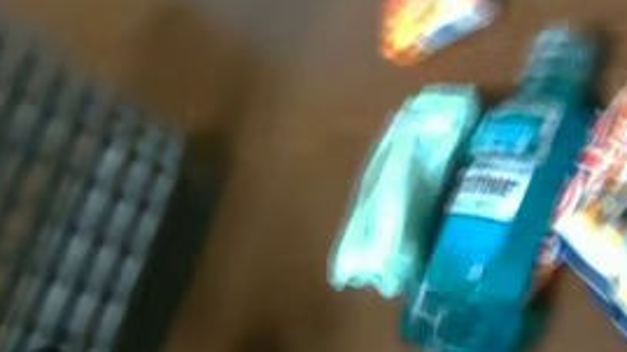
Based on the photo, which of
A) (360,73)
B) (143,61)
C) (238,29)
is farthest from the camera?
(143,61)

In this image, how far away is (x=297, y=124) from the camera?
1.952 ft

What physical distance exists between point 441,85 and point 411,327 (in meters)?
0.182

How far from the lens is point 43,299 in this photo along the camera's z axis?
21.66 inches

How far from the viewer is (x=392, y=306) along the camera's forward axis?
43.0cm

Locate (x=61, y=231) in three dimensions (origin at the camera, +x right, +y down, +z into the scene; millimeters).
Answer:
(-175, 41, 559)

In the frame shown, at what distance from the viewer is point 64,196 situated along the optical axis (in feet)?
1.838

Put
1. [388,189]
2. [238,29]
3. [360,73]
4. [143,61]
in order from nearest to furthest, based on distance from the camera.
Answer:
[388,189]
[360,73]
[238,29]
[143,61]

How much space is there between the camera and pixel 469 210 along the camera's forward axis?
357 millimetres

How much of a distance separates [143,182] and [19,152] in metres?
0.093

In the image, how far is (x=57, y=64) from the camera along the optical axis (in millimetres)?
560

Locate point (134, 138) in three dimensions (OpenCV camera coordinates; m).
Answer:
(-0.132, -0.027, 0.596)

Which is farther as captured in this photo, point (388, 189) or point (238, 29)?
point (238, 29)

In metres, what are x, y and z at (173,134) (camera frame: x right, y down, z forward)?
(-0.107, -0.032, 0.619)

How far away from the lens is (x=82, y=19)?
1.078 meters

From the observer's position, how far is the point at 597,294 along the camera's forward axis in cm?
31.6

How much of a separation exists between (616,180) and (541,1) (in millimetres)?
160

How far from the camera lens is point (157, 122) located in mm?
610

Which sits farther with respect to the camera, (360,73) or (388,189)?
(360,73)

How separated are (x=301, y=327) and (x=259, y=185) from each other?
0.148 m

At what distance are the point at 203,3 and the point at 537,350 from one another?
61.7 cm

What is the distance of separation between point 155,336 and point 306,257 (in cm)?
16.6
